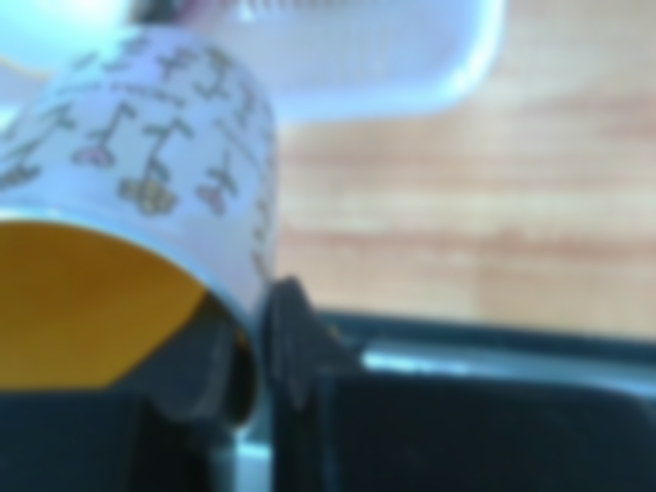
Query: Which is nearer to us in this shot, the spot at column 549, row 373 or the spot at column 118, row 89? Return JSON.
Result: {"estimate": "spot at column 118, row 89"}
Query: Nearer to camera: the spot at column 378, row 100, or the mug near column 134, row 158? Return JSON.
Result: {"estimate": "mug near column 134, row 158"}
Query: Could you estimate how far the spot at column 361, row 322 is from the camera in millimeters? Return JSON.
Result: {"estimate_mm": 463}
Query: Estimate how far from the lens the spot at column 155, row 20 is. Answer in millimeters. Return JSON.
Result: {"estimate_mm": 275}
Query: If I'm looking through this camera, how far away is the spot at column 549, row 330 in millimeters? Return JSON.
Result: {"estimate_mm": 429}
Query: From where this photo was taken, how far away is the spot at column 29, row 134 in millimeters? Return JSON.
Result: {"estimate_mm": 115}
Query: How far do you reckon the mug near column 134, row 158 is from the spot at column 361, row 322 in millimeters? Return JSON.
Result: {"estimate_mm": 367}
